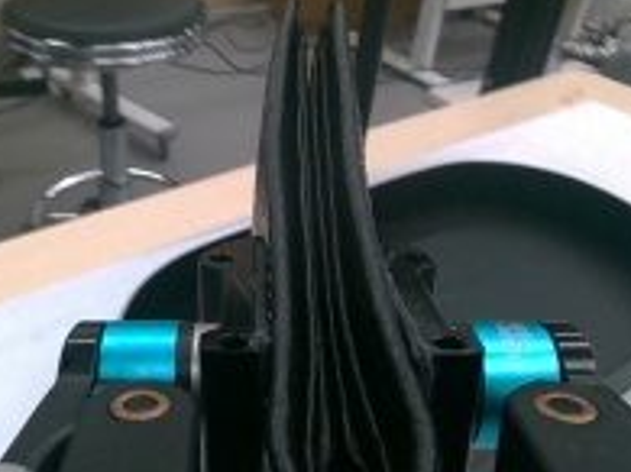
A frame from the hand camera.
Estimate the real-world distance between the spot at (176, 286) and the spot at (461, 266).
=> 15.8 cm
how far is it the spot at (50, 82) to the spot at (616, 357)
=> 196.6 cm
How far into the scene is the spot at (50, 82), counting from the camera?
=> 200.7 cm
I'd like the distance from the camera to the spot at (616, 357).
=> 33.9 cm
